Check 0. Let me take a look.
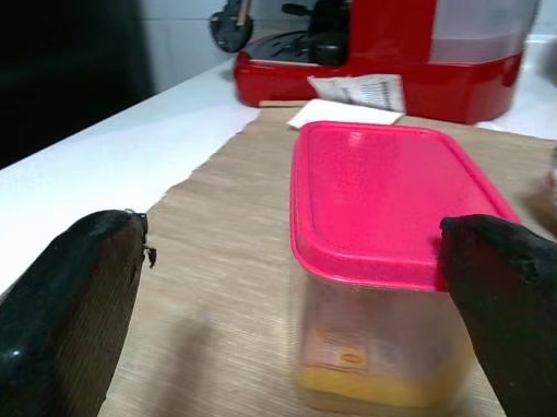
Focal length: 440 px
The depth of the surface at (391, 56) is 35.2 cm.
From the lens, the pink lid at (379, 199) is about 13.4 cm away.
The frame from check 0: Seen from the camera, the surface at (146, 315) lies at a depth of 18.4 cm.
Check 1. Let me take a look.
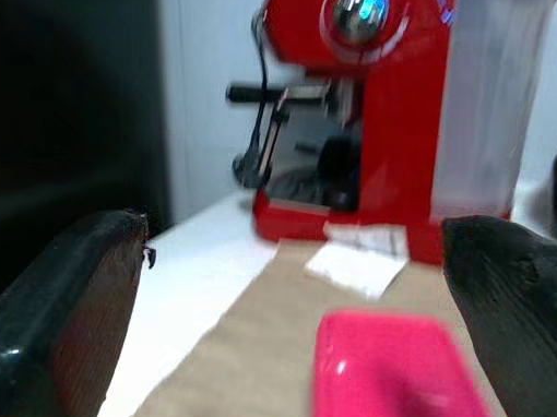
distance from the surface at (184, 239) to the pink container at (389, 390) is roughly 33.5 cm
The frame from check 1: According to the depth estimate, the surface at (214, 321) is 33.4 cm from the camera.
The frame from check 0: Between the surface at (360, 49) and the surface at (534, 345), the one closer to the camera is the surface at (534, 345).
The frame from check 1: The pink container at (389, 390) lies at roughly 17.6 cm from the camera.
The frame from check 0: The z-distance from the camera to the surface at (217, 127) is 37.7 cm.
